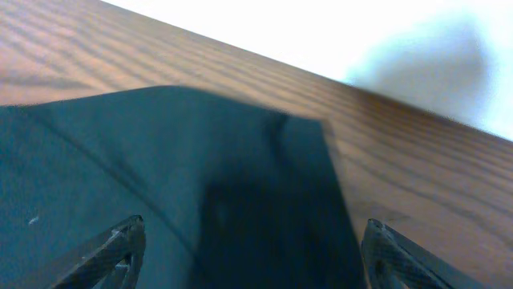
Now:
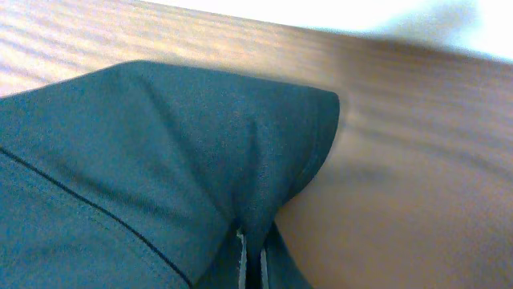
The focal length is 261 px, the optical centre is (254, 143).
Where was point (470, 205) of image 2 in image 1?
[473, 260]
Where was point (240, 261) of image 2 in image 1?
on the gripper
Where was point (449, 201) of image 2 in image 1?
[457, 254]
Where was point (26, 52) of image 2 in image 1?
[134, 78]
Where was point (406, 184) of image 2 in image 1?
[425, 234]
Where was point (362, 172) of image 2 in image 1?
[392, 219]
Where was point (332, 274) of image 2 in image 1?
out of view
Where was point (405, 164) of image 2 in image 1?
[426, 219]
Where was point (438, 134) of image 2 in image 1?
[453, 199]
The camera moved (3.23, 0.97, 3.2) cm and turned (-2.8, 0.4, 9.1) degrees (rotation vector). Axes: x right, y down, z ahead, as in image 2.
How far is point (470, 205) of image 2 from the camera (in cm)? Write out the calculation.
Match in image 1: (473, 260)
Lens distortion: small
Corrected for the turn = (473, 260) rotated by (2.8, -0.4, -9.1) degrees = (481, 210)
Disparity in x = 481 - 470 = 11 px
Pixels from centre = 481 - 254 = 227 px
Depth = (focal length · move right - pixels from centre · move ahead) / disparity = (261 · 3.23 - 227 · 3.2) / 11 = (843.03 - 726.4) / 11 = 116.63 / 11 = 10.6 cm
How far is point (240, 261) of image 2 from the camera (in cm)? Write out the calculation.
Match in image 1: it moves with the camera, so can't triangulate
Depth ≈ 6.3 cm
